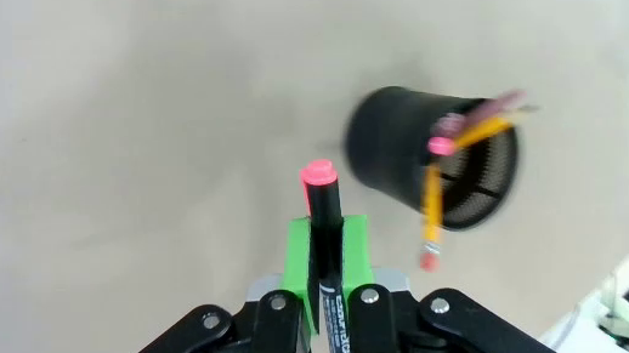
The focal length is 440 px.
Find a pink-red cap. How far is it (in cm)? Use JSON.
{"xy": [318, 174], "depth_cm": 13.9}
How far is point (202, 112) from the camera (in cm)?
28.5
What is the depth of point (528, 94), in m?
0.393
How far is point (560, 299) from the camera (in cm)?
48.2
